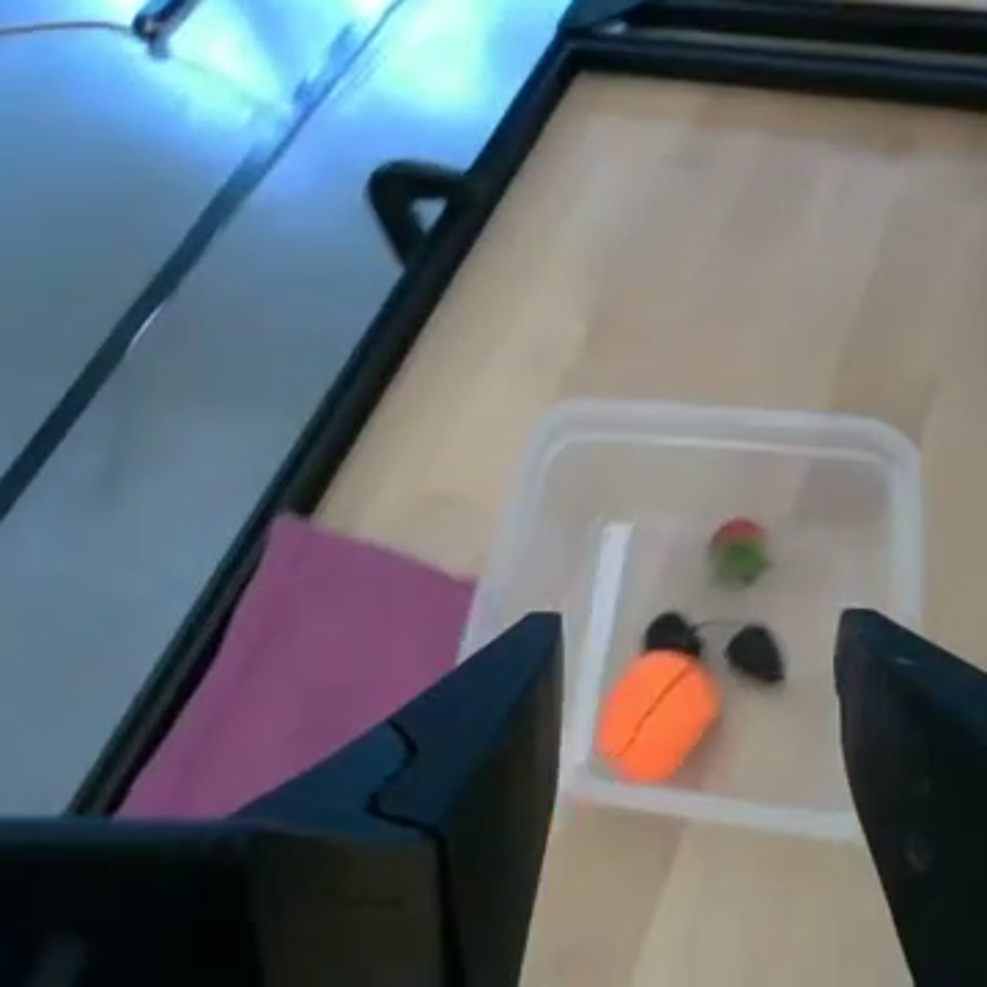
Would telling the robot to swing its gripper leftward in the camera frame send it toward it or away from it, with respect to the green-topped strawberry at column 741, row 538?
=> away from it
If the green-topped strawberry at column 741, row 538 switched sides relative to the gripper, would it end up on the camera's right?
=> no
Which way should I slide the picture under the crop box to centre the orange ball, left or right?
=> left
